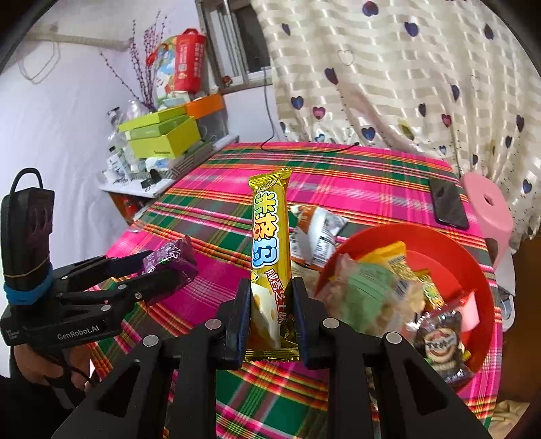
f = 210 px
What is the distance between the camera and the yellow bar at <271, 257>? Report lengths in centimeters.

11.7 cm

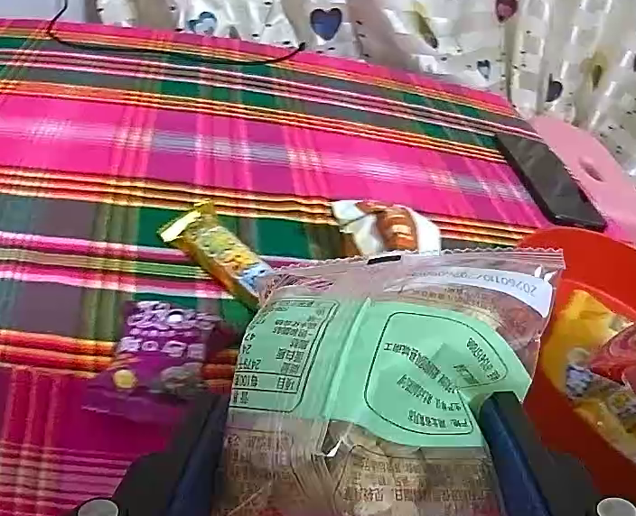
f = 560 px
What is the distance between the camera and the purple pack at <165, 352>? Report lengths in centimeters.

22.8 cm

